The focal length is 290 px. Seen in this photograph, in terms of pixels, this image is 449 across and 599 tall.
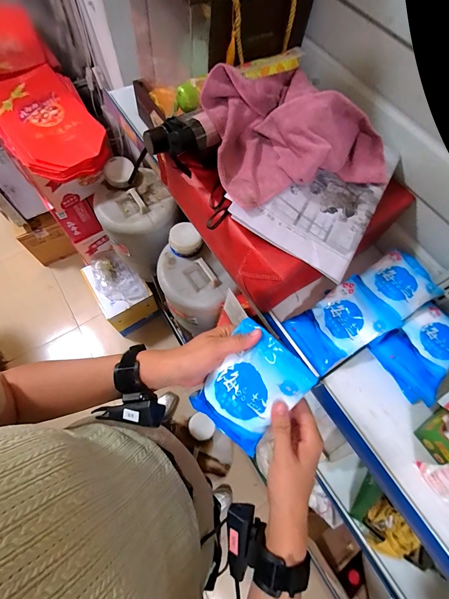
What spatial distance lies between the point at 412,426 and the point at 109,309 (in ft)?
3.912

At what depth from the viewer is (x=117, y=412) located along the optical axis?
381mm

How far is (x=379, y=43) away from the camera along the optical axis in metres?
0.502

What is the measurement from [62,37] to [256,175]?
126.0 centimetres

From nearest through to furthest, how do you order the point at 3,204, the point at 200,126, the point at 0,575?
the point at 0,575
the point at 200,126
the point at 3,204

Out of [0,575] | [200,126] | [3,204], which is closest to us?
[0,575]

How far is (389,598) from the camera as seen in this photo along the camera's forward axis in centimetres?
73.7

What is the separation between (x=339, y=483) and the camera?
2.478 feet

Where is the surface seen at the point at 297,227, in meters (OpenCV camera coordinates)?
(0.110, -0.109, 0.440)

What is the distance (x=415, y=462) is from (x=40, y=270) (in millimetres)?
1886

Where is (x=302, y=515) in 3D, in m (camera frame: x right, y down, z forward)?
(0.080, 0.224, 0.301)

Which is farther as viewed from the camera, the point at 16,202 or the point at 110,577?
the point at 16,202

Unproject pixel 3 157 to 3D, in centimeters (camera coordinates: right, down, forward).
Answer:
(-83.9, -53.9, 110.1)

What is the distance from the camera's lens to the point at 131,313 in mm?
1365

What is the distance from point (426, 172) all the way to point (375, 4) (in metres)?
0.294

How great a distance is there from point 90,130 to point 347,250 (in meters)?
0.873

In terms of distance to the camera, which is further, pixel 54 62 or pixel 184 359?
pixel 54 62

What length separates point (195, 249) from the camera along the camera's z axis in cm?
84.3

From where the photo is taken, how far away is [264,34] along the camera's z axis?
499 mm

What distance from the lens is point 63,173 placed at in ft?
2.713

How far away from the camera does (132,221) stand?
0.896 meters

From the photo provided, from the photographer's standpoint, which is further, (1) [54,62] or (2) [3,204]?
(2) [3,204]

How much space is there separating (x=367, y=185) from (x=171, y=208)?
1.996 ft
